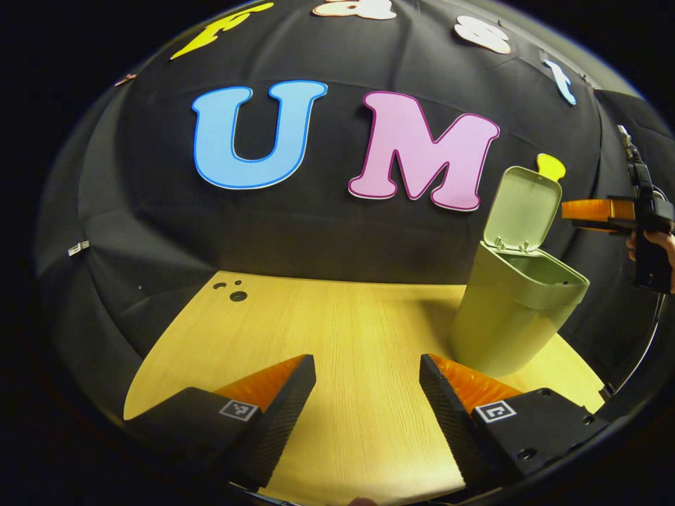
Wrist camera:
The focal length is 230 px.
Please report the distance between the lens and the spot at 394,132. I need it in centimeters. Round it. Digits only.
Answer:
43
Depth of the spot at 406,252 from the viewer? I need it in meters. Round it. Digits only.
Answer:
0.61
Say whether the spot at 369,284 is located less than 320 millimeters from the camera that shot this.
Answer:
no
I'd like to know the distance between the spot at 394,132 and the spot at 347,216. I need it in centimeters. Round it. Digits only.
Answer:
26
